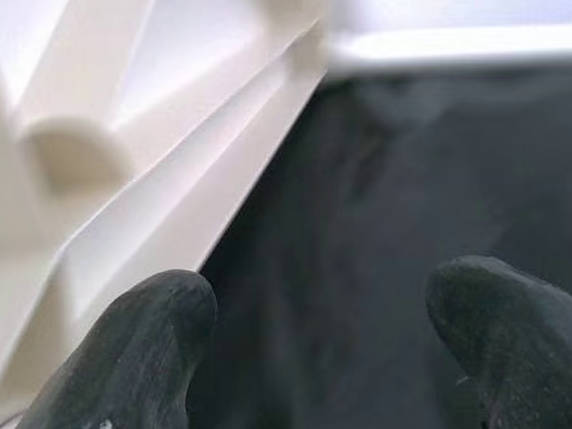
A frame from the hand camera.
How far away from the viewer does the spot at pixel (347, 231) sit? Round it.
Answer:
24 centimeters
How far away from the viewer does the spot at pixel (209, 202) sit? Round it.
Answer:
26 centimeters
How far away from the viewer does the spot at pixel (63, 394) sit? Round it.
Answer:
6 centimeters
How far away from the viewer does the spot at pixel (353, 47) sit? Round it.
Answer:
52 centimeters
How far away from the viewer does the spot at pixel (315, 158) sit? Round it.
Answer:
33 centimeters
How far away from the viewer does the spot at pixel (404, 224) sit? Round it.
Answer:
23 centimeters
